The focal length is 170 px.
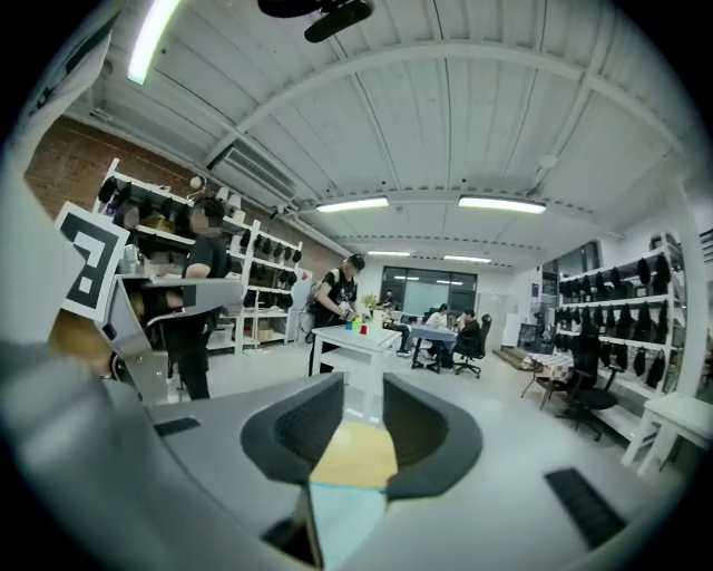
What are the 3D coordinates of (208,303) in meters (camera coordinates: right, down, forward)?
(-0.139, 0.012, 0.125)

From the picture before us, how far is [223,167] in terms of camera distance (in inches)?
66.09

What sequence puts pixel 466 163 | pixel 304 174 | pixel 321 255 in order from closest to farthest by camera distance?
pixel 466 163 < pixel 304 174 < pixel 321 255

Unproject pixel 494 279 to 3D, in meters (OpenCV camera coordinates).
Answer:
(4.246, -0.347, 4.489)

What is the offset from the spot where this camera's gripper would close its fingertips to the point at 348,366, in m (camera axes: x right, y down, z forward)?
(-0.081, 0.539, 1.139)

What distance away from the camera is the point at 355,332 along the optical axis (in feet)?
4.83

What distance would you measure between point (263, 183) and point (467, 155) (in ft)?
9.13

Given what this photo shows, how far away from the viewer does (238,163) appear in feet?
5.41

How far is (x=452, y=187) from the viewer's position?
2092mm

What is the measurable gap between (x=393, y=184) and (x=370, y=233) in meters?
2.15

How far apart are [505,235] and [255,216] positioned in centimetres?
514.9

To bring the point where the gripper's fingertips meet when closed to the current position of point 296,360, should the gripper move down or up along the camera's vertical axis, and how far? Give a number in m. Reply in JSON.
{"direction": "down", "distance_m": 1.064}

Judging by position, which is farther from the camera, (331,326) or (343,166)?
(343,166)

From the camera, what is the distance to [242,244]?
2.08 m

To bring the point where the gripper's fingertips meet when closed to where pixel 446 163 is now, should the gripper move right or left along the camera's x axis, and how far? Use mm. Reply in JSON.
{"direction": "right", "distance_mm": 1091}

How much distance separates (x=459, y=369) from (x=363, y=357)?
2.27 m

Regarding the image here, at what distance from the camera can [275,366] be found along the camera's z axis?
213.6 cm

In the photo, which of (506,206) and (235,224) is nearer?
(506,206)

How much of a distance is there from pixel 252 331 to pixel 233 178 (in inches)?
95.65

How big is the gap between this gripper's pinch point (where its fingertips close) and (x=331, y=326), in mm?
1641

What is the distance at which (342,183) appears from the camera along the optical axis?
2.50m

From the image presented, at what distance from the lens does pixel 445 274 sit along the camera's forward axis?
15.639 feet

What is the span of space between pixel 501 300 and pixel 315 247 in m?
5.79

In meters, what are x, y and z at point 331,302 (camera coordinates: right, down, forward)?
(-0.272, 0.122, 1.621)

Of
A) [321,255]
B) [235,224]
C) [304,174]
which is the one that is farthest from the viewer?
[321,255]

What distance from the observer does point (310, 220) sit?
160.43 inches

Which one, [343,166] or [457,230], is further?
[457,230]
